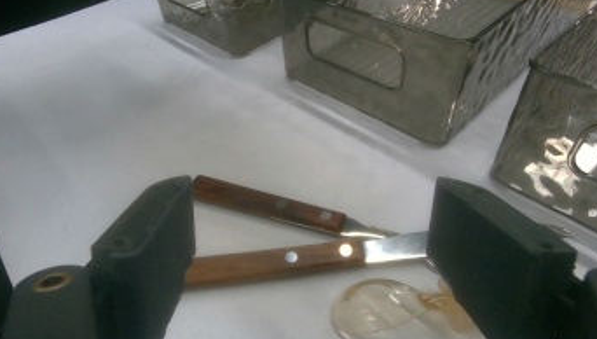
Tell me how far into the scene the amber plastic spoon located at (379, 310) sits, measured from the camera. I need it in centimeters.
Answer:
17.8
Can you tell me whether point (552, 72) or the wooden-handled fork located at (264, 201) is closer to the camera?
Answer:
point (552, 72)
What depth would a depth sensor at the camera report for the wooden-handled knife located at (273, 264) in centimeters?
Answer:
19.0
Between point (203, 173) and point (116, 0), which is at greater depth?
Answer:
point (116, 0)
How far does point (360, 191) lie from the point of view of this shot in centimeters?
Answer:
23.6
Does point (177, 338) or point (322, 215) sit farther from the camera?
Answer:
point (322, 215)
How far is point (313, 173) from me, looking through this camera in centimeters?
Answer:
24.8
